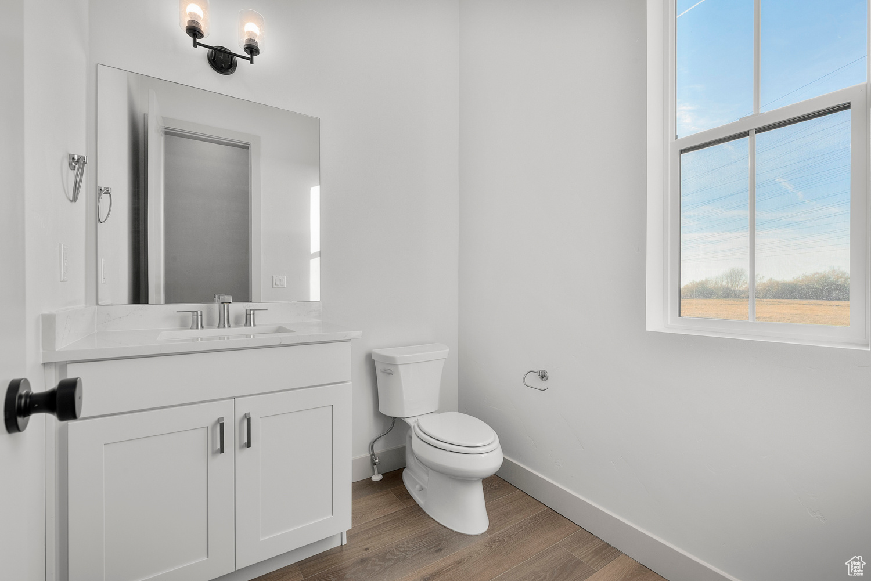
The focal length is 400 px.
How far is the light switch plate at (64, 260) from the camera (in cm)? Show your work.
Endpoints: (63, 243), (63, 282)
True size ~ 11.5 cm
Size in pixels = 282 - 243 = 39 px
Depth = focal length * true size / size in pixels = 400 * 11.5 / 39 = 117.9 cm
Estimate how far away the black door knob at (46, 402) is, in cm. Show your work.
Endpoints: (4, 405), (81, 405)
True size ~ 8.5 cm
Size in pixels = 81 - 4 = 77 px
Depth = focal length * true size / size in pixels = 400 * 8.5 / 77 = 44.2 cm
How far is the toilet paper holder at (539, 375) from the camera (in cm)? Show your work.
Endpoints: (522, 378), (548, 378)
True size ~ 12.6 cm
Size in pixels = 548 - 522 = 26 px
Depth = focal length * true size / size in pixels = 400 * 12.6 / 26 = 193.8 cm
